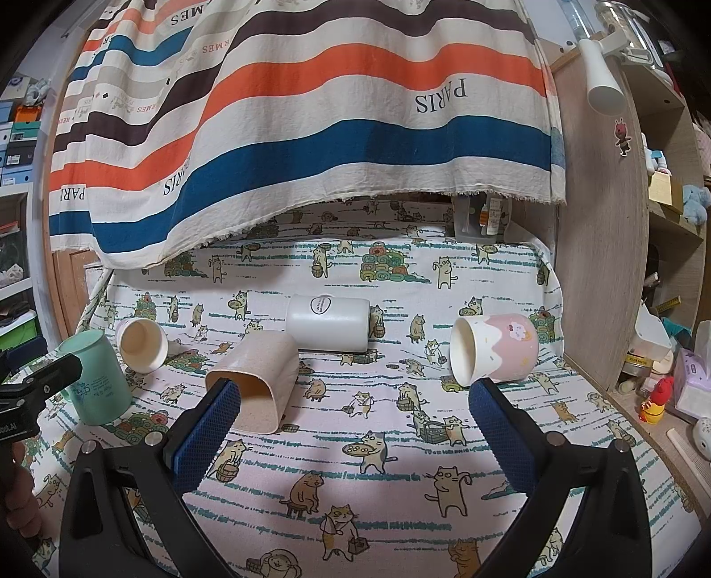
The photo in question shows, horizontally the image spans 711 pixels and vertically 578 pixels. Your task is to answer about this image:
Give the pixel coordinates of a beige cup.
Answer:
(260, 382)

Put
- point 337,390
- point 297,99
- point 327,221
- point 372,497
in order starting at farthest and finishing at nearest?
point 327,221 → point 297,99 → point 337,390 → point 372,497

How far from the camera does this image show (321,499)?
0.152 m

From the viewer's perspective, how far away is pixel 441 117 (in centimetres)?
36.7

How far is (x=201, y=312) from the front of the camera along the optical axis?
453 millimetres

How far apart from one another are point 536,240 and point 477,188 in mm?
175

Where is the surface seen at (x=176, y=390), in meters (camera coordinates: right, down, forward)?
(-0.222, 0.123, 0.270)

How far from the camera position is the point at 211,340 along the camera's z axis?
1.355ft

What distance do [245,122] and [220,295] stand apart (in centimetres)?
29.8

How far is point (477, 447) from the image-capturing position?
0.198 metres

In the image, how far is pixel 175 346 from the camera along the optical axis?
1.229 ft

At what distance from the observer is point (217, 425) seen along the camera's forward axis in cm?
7.8

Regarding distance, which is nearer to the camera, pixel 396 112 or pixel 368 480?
pixel 368 480

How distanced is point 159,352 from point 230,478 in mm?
258

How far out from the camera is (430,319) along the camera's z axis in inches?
16.39

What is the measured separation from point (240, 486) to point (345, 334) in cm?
23.3

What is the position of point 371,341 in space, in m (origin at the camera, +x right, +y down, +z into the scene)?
(0.024, 0.081, 0.418)

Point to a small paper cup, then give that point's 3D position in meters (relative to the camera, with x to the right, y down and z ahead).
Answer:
(142, 344), at (-0.317, 0.078, 0.311)

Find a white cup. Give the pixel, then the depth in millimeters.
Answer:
(328, 322), 354 millimeters

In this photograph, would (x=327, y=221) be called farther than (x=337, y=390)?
Yes
